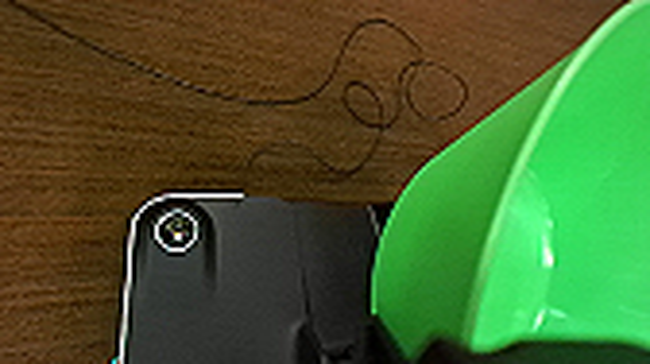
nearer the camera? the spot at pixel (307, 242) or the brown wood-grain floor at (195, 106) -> the spot at pixel (307, 242)
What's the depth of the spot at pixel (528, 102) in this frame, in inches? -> 4.4 in
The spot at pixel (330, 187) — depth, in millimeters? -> 922 mm
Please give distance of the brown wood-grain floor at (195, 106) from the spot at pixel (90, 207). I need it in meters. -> 0.311 m
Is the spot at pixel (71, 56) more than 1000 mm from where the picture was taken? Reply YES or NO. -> NO
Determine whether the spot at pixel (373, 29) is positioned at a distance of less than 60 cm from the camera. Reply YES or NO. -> NO
